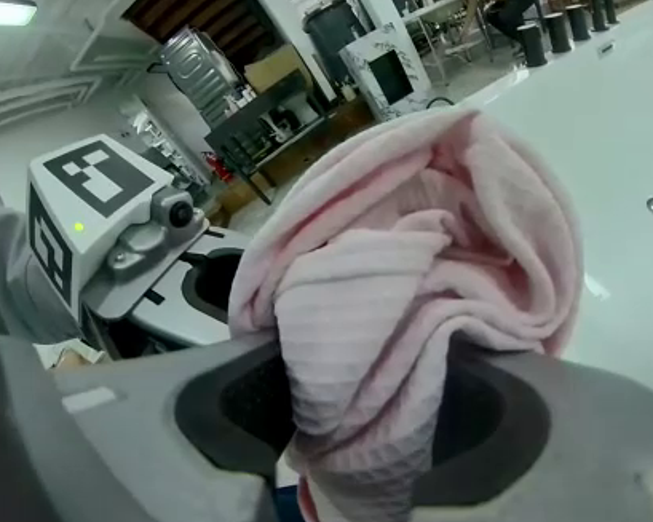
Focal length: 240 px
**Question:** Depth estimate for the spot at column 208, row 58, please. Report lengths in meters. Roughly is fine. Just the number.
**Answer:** 1.9

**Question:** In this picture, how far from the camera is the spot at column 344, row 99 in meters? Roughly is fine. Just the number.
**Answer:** 2.2

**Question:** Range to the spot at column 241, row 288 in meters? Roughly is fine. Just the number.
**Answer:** 0.1

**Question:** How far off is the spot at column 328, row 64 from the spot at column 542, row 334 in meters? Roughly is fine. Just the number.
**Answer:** 3.0

